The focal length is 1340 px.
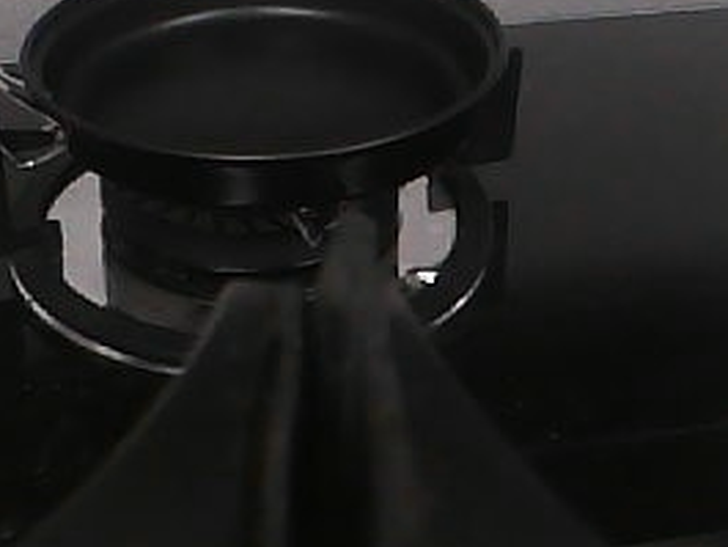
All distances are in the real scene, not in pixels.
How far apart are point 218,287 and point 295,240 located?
31 mm

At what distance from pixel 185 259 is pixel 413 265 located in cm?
8.2

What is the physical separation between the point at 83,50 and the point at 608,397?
0.219 m

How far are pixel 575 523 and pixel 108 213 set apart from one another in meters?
0.419

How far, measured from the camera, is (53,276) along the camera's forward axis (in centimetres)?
46.5

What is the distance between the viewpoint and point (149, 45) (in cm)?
50.5

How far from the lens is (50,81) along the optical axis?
1.482 ft

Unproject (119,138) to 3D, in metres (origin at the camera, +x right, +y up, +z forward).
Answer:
(-0.073, 0.040, 0.397)

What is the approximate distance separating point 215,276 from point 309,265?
32 mm

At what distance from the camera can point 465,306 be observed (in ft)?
1.555

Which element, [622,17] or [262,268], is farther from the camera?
[622,17]

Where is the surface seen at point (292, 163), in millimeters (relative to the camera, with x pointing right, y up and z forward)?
(-21, 32, 390)

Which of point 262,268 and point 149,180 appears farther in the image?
point 262,268

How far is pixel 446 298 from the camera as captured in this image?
1.531 ft

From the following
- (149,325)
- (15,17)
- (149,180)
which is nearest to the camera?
(149,180)

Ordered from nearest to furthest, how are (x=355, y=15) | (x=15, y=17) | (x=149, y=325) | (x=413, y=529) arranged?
1. (x=413, y=529)
2. (x=149, y=325)
3. (x=355, y=15)
4. (x=15, y=17)

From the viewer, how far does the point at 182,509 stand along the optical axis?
0.076 meters

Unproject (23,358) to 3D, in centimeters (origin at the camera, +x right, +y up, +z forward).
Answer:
(-11.1, -2.7, 44.7)

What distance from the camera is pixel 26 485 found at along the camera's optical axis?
400mm

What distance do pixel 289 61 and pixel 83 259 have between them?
10.8 centimetres

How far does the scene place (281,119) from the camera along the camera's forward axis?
0.477m

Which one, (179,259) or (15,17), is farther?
(15,17)

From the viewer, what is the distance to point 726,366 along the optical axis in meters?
0.453
